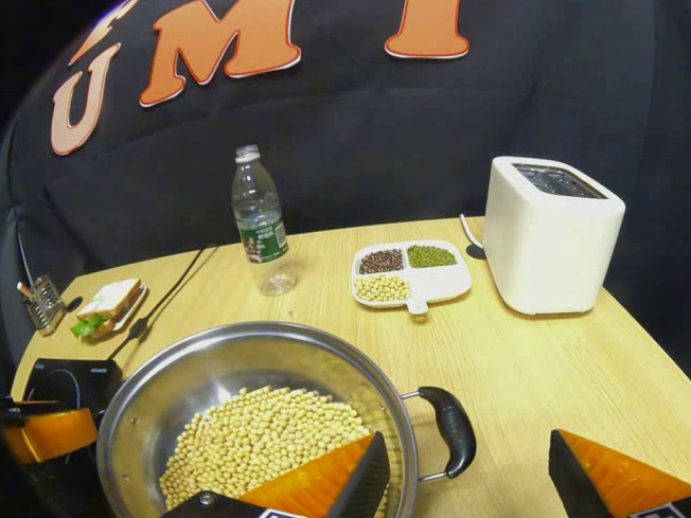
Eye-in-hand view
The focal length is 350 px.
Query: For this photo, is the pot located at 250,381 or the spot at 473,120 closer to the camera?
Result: The pot located at 250,381 is closer to the camera.
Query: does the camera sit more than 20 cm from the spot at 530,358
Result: yes
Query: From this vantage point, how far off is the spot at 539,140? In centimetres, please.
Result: About 60.0 cm from the camera.
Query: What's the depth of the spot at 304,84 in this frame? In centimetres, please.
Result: It's 58.0 cm away.
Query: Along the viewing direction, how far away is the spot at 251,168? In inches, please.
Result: About 16.7 in from the camera.
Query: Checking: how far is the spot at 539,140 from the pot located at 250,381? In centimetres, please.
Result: ~71.8 cm
